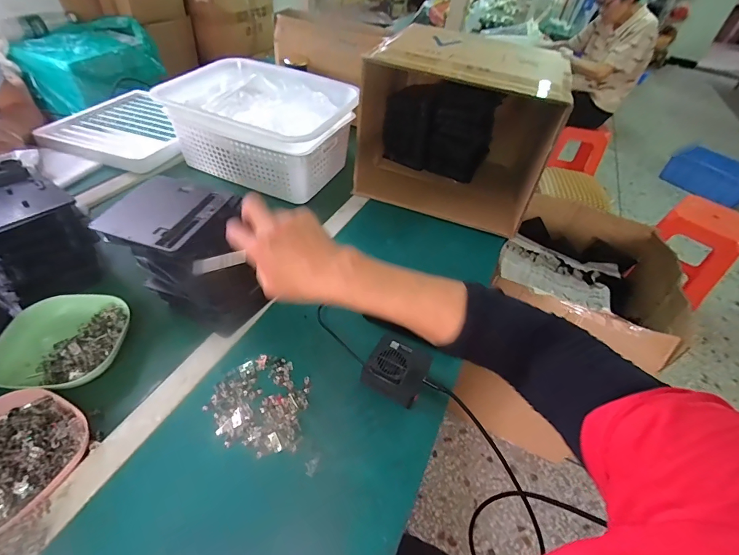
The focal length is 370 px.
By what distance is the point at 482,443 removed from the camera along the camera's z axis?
1188 mm

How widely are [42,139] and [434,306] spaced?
951 millimetres

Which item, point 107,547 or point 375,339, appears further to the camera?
point 375,339

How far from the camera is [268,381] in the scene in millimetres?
484

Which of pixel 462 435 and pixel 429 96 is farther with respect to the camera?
pixel 462 435

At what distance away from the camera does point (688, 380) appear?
143.3 cm

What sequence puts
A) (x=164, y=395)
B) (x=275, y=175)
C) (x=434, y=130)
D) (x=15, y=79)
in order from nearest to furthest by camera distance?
(x=164, y=395) → (x=275, y=175) → (x=434, y=130) → (x=15, y=79)

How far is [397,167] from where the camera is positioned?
937 millimetres

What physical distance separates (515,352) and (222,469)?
337 mm

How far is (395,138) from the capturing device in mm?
927

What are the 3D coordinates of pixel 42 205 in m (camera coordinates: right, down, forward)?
(-0.438, -0.096, 0.493)

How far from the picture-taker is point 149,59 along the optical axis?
1793 mm

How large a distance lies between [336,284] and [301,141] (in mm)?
446

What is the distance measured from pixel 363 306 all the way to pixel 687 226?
5.533 ft

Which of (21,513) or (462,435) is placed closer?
(21,513)

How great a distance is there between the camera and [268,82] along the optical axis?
816mm

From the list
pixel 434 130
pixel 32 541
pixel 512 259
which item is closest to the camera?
pixel 32 541

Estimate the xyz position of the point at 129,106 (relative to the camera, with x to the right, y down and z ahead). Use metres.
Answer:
(-0.613, -0.435, 0.939)

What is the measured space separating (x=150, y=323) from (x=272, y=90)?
56.7 cm

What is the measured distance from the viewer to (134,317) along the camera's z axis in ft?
1.767

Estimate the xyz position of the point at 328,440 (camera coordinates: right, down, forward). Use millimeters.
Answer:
(-50, 197, 447)

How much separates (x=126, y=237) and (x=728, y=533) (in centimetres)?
52.0

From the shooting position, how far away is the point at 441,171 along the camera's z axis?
2.956ft
